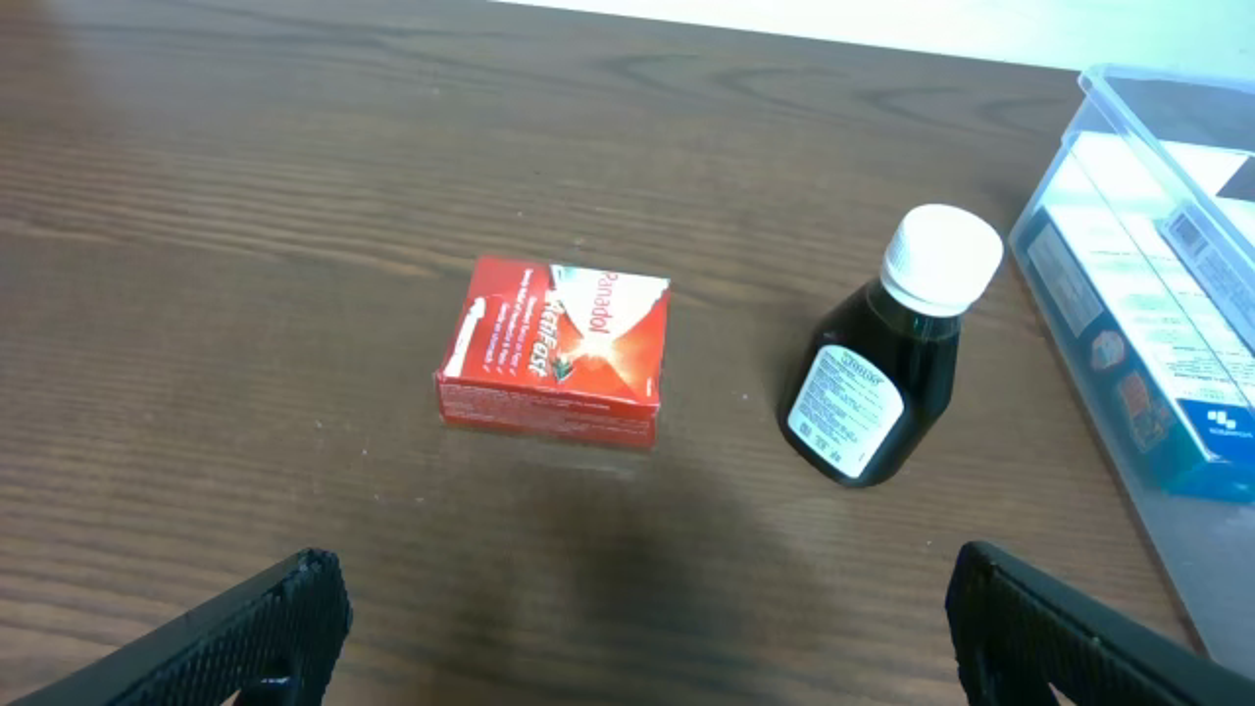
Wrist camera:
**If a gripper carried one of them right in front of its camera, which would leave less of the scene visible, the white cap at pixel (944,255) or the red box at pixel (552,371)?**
The red box

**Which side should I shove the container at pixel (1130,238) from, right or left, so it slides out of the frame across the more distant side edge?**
Right

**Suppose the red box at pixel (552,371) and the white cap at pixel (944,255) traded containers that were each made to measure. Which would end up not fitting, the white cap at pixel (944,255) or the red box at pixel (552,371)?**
The red box

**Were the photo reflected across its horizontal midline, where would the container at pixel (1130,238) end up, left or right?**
Right

